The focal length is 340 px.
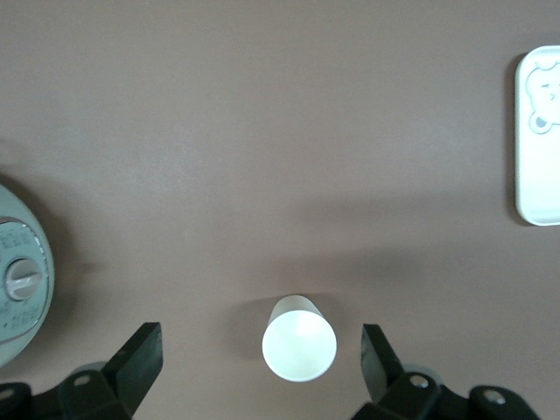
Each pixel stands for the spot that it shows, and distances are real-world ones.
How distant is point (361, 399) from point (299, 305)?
186 mm

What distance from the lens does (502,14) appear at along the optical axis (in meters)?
0.417

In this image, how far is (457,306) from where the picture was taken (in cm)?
44.4

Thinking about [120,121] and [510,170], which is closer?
[120,121]

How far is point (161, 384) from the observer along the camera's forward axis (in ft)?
1.410

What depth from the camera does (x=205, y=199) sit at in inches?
16.30

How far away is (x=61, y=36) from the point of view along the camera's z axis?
38.9cm

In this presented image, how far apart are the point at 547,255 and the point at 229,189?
0.425 meters

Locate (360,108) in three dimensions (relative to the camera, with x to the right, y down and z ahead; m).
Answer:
(0.095, -0.129, 0.416)

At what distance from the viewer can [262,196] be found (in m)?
0.418

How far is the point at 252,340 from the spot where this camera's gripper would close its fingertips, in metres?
0.287

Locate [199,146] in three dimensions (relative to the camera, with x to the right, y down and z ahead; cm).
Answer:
(-10.1, -8.1, 40.8)

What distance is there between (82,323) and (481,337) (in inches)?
20.32

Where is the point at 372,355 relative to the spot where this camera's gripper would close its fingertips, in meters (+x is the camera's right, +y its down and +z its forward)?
(0.045, -0.008, -0.034)

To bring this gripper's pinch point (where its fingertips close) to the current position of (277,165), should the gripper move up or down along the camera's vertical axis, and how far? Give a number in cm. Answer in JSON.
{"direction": "up", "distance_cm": 12.1}

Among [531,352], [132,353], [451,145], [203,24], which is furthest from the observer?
[531,352]

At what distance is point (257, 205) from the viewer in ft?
1.372

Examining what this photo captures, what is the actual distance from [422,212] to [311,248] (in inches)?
5.84

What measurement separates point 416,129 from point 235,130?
0.224 m

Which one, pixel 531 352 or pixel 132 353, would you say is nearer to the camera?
pixel 132 353

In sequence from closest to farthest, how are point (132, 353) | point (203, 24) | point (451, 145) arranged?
point (132, 353) → point (203, 24) → point (451, 145)

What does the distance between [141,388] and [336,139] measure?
0.350m

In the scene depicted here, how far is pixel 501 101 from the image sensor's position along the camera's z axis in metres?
0.426

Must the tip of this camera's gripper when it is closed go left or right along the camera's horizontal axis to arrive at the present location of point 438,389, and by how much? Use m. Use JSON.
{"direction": "right", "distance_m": 0.057}

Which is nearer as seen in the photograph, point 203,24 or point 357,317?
point 203,24

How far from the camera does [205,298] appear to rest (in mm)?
424

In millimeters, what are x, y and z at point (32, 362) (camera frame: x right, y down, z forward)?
(-310, 185, 417)
